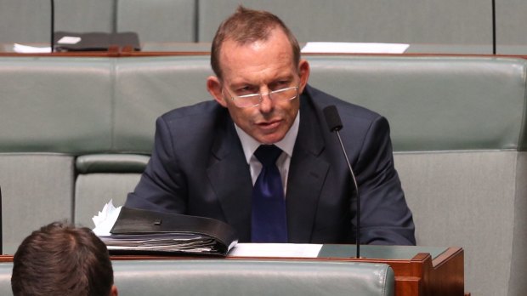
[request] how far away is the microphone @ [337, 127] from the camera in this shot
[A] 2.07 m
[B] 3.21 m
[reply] B
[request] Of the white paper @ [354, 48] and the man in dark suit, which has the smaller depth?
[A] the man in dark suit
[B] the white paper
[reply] A
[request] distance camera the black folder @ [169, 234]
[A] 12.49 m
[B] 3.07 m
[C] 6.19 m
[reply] B
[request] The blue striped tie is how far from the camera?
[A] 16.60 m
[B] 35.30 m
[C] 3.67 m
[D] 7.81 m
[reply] C
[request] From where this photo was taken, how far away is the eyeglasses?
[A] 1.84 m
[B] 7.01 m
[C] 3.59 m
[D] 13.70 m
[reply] C
